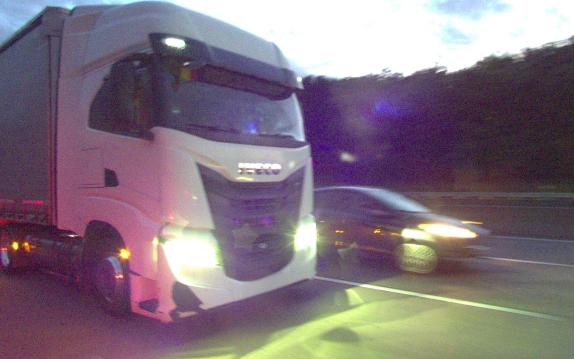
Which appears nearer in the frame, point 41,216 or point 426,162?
point 41,216

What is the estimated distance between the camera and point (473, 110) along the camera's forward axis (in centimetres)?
3746

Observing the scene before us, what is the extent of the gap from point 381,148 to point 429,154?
5441 millimetres

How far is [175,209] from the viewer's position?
20.4 ft

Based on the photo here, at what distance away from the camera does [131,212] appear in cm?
571

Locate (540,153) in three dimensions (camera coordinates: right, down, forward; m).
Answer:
(20.26, -1.99, 33.07)

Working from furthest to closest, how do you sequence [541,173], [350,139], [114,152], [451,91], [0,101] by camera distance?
[350,139], [451,91], [541,173], [0,101], [114,152]

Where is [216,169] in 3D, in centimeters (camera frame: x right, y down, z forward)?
(-119, -16, 685)

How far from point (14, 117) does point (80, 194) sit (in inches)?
105

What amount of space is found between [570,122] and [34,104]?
1438 inches

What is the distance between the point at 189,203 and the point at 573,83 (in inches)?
1389

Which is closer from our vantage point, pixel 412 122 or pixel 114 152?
pixel 114 152

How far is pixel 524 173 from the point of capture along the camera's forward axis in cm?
3444

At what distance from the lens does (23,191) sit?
6369 mm

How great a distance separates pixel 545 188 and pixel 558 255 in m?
28.9

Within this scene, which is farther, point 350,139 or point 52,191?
point 350,139

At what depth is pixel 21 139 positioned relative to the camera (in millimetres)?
6498

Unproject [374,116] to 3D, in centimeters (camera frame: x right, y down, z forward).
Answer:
(927, -652, 4356)

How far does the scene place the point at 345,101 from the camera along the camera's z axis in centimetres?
4351

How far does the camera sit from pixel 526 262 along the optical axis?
7.59m

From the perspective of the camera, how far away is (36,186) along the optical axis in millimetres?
5903

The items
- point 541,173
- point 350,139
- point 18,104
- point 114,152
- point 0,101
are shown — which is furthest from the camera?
point 350,139

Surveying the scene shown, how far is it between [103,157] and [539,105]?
36.0m
